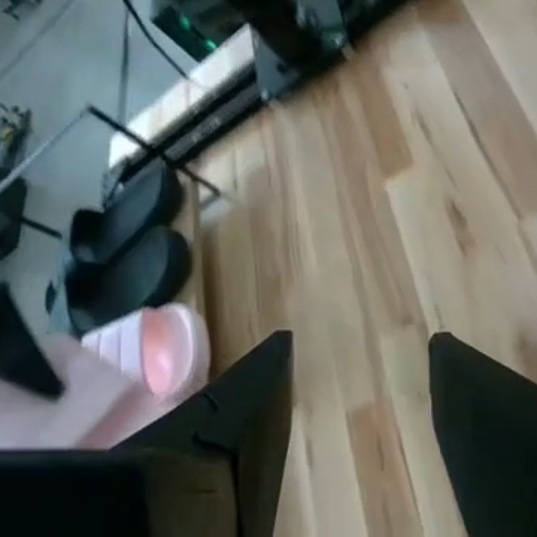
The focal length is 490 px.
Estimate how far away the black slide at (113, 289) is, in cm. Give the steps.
Real size ≈ 14.8 cm
Endpoints: (68, 314), (190, 248)
Size in pixels = √((190 − 68)² + (314 − 248)²) = 139 px
Distance = focal length × real size / size in pixels = 490 × 14.8 / 139 = 52.2 cm
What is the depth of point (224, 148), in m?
0.648
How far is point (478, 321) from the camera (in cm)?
36.5
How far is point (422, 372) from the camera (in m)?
0.377
